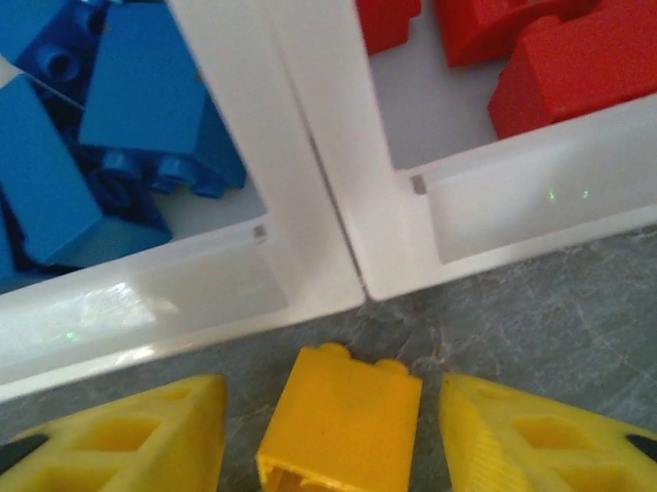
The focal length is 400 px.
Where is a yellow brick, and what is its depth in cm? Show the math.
Pixel: (344, 420)
Endpoints: (273, 413), (415, 432)
Size in pixels = sqrt((415 - 273)^2 + (432 - 413)^2) = 143 px
Actual size: about 3.2 cm
Depth = focal length * actual size / size in pixels = 400 * 3.2 / 143 = 9.0 cm
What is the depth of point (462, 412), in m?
0.079
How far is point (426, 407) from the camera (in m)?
0.108
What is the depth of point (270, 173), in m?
0.062
